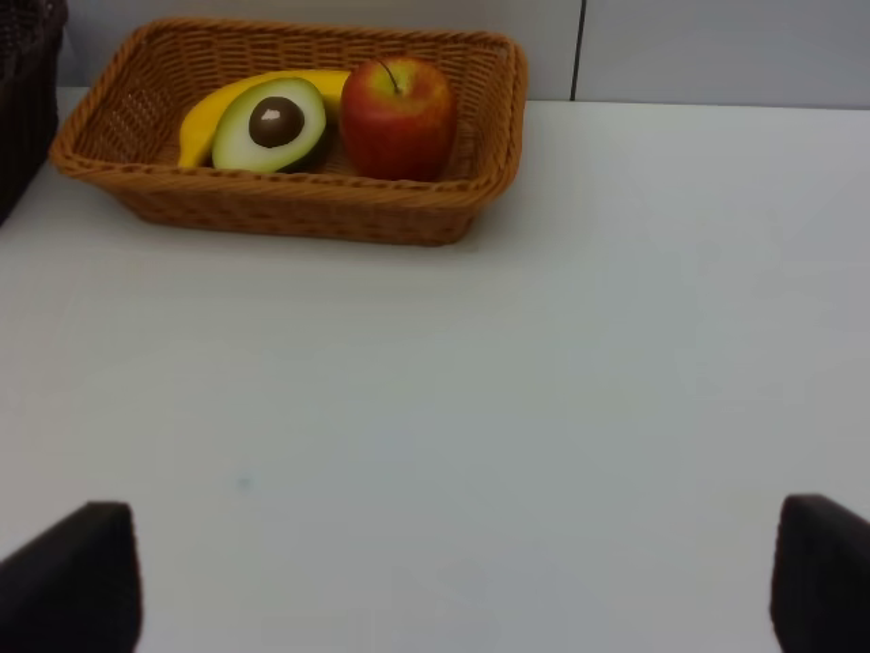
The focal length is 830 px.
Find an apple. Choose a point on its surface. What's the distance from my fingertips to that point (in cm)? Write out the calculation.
Where the fingertips would meet: at (455, 534), depth ≈ 12.0 cm
Apple: at (400, 119), depth ≈ 54.2 cm
Forward = object depth - fingertip depth = 54.2 - 12.0 = 42.2 cm
Right of the fingertips ≈ -2.7 cm
Down from the fingertips ≈ -16.7 cm
Distance = √(forward² + right² + down²) = √(42.2² + (-2.7)² + (-16.7)²) = 45.5 cm
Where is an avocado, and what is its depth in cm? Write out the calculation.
Pixel: (269, 129)
Opposite edges: (218, 125), (325, 125)
Span in pixels = 325 - 218 = 107 px
True span ≈ 7.5 cm
Depth = focal length × true span / span in pixels = 830 × 7.5 / 107 = 58.2 cm
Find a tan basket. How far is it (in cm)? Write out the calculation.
Pixel: (116, 143)
Opposite edges: (69, 119), (521, 142)
Span in pixels = √((521 - 69)² + (142 - 119)²) = 453 px
True span ≈ 29.8 cm
Depth = focal length × true span / span in pixels = 830 × 29.8 / 453 = 54.6 cm
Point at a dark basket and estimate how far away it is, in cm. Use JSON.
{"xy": [31, 23], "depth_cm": 61.0}
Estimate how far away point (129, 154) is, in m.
0.604
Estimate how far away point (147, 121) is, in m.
0.631
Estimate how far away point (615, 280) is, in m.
0.556
